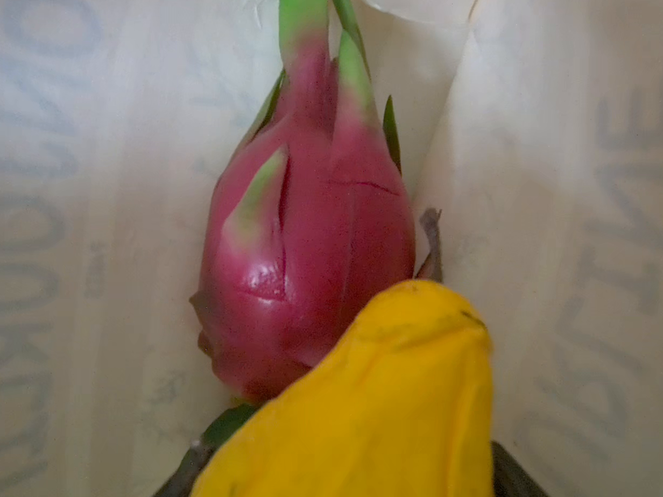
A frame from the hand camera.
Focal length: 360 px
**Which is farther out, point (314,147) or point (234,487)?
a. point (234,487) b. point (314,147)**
b

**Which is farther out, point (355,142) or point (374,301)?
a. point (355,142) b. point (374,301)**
a

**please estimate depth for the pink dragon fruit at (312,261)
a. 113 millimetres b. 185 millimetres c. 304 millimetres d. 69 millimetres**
a

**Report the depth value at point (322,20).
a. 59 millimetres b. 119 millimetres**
b

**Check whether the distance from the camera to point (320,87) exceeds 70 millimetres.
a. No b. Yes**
b

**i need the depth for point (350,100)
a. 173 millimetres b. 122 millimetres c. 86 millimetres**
b

